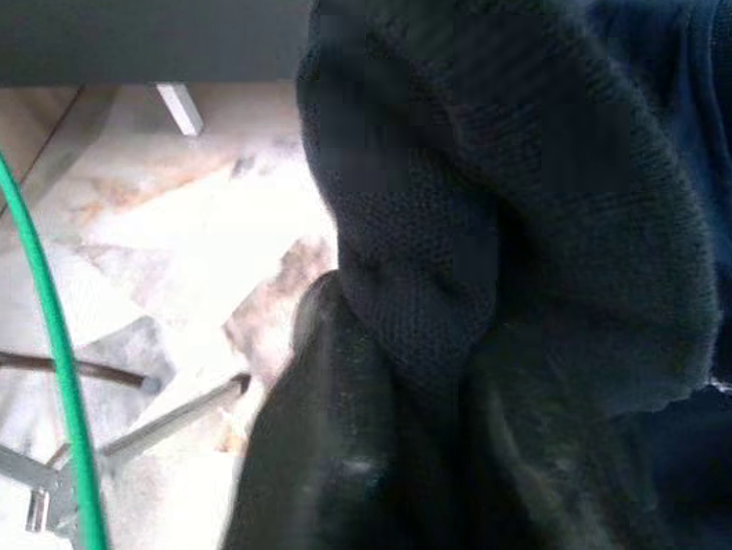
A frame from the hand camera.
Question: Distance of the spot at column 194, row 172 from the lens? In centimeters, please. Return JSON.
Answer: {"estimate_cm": 109.2}

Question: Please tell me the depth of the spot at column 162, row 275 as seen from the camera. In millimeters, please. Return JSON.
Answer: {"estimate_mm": 966}

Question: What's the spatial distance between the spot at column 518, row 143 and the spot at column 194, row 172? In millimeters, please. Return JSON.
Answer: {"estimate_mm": 1106}

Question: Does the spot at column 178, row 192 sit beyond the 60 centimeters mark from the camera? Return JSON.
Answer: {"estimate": true}

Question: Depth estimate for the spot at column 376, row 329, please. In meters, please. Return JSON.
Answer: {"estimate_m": 0.069}

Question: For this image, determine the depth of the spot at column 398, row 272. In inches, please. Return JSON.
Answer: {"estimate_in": 2.7}

